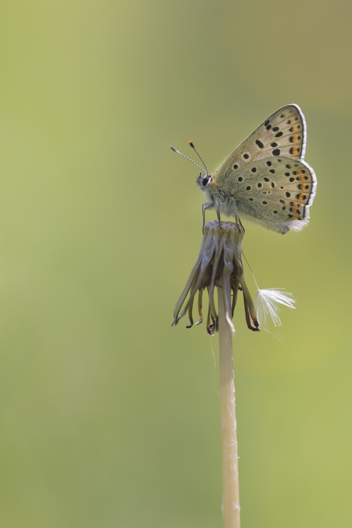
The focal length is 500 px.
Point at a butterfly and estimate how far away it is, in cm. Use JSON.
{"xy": [264, 176], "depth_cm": 8.3}
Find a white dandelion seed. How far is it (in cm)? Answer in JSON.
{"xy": [270, 303], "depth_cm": 8.1}
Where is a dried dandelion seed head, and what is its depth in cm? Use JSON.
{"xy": [211, 273], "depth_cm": 6.6}
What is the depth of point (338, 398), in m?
0.11
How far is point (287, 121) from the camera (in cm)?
7.7
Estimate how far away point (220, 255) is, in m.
0.07
